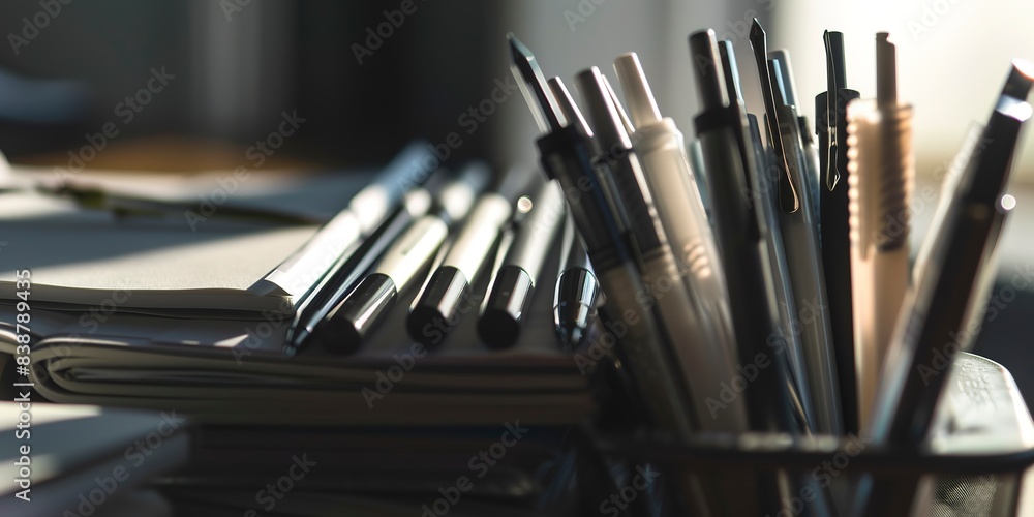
> depth of the black pen at <837, 217>
[cm] Number only.
34.6
> depth of the pen at <800, 255>
[cm] Number only.
34.1
> depth of the white pen at <878, 218>
[cm] Number only.
30.9
> depth of the pen clip at <772, 122>
[cm] Number only.
35.6
> depth of point <772, 403>
[cm] Number only.
29.7
> depth of point <739, 191>
[cm] Number only.
29.1
> From the pen at <800, 255>, how far is the black pen at <837, 217> in cm? Number only.
1.5
> How much distance separates the camera from point <262, 352> in cm? Number only.
34.1
